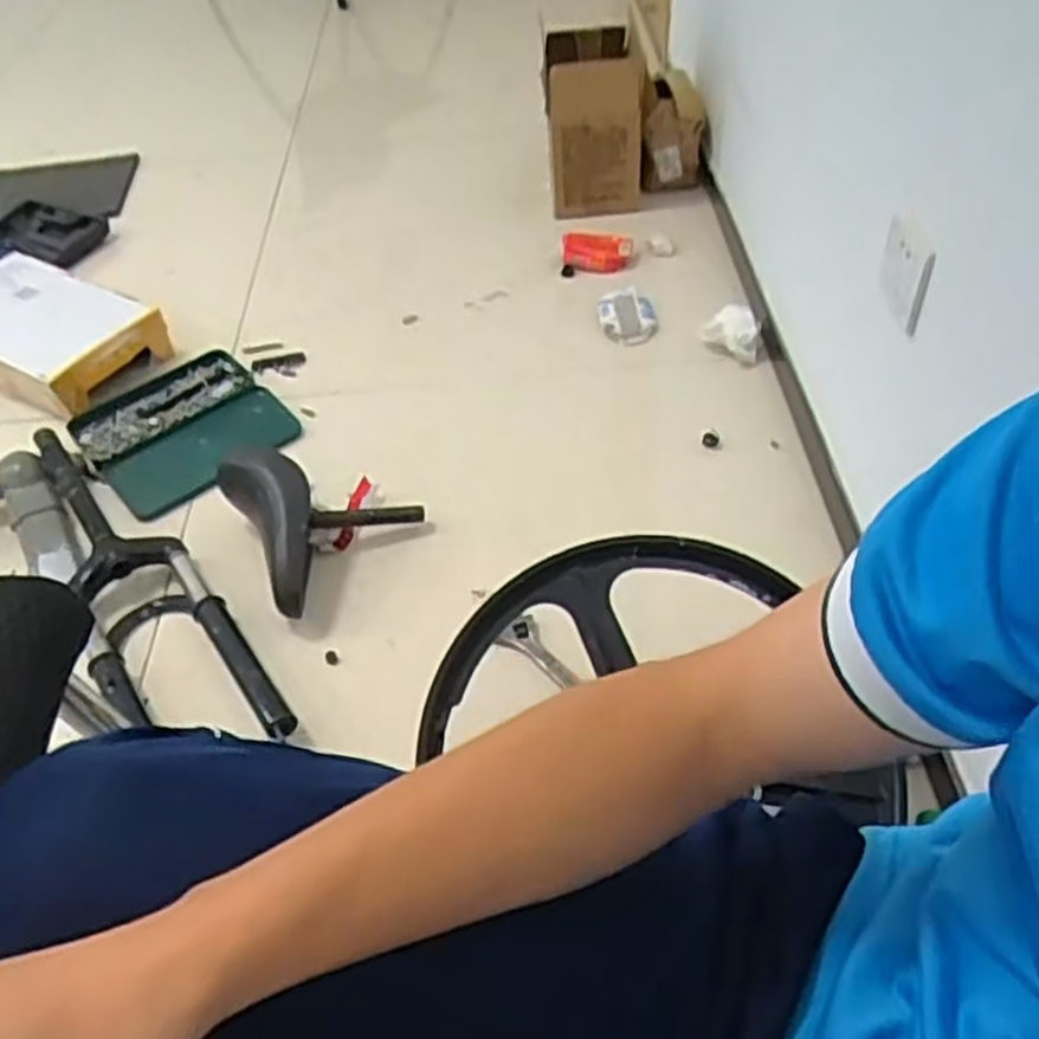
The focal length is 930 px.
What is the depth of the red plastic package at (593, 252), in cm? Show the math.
Opposite edges: (561, 249), (634, 254)
Real size: about 11.7 cm
Apparent size = sqrt((634 - 561)^2 + (254 - 249)^2) = 73 px
Depth = focal length * real size / apparent size = 930 * 11.7 / 73 = 149.1 cm
